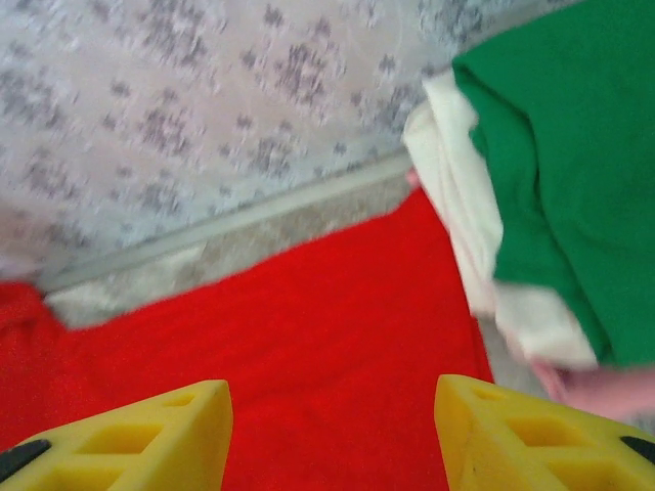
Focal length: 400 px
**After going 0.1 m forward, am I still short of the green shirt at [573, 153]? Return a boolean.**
True

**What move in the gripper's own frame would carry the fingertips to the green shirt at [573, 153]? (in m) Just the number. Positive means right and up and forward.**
[+0.121, +0.029, +0.128]

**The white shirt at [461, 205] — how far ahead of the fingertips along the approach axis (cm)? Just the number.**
17.9

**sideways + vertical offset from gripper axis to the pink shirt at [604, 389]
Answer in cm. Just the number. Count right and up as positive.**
[+14.7, -8.8]

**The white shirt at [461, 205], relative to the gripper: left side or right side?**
right

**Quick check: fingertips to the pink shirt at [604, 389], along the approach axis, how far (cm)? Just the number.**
8.9

